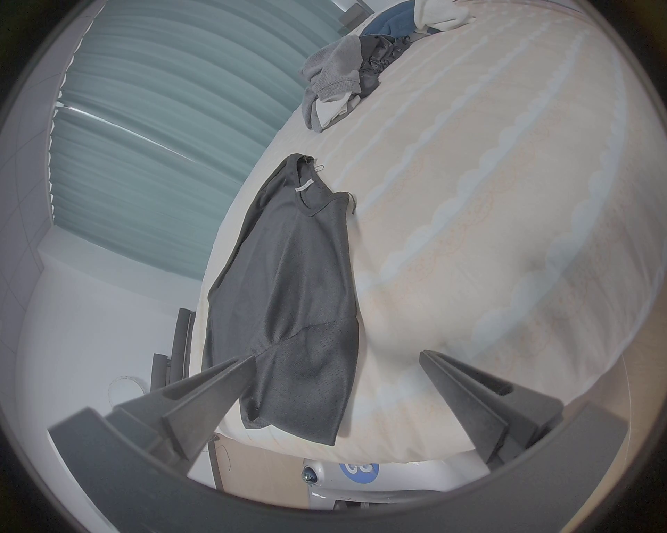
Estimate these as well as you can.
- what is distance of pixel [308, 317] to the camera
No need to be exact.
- Looks like 18cm.
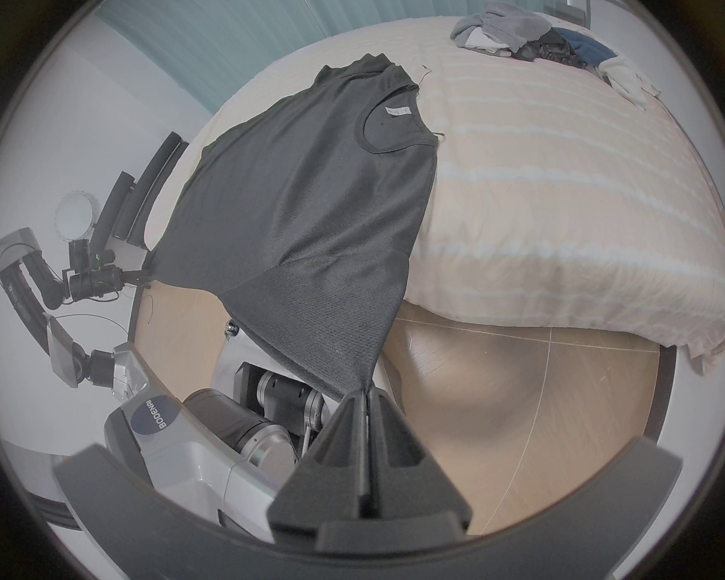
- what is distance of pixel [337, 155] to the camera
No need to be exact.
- Looks like 20cm.
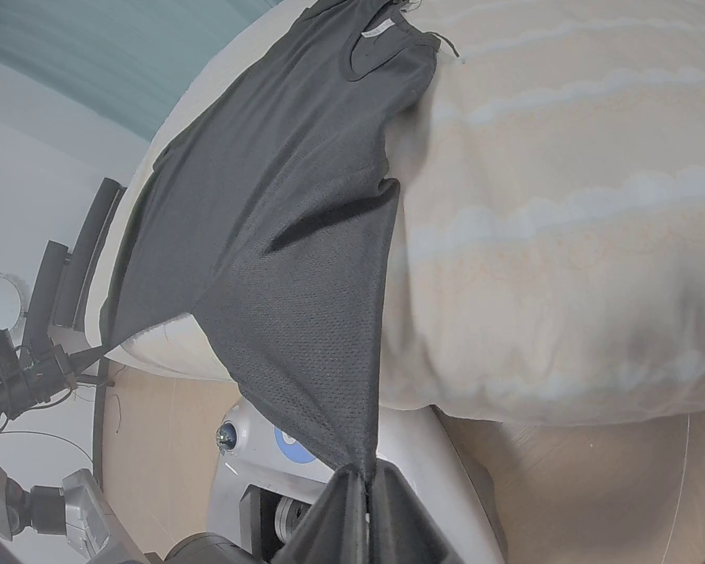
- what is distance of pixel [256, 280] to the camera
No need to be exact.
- Looks like 16cm.
